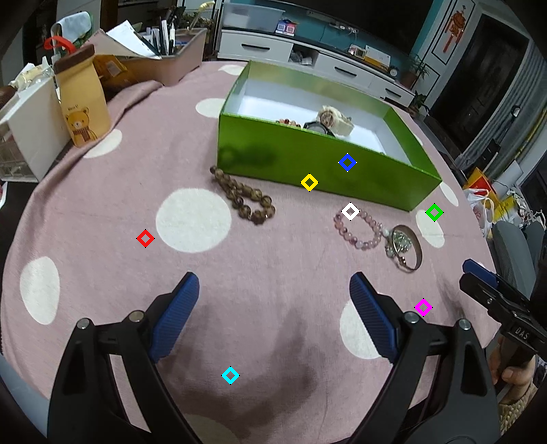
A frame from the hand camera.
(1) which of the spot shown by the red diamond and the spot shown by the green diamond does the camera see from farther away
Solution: spot shown by the green diamond
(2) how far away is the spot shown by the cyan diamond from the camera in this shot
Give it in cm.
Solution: 11.9
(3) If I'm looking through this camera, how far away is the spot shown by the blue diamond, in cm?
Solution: 19.7
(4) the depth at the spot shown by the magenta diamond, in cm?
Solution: 18.4
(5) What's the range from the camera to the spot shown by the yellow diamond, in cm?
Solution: 22.7
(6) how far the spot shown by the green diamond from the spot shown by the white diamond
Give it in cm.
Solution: 19.9
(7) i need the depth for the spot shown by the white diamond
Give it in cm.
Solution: 23.1
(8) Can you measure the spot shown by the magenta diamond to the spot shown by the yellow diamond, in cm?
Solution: 20.4
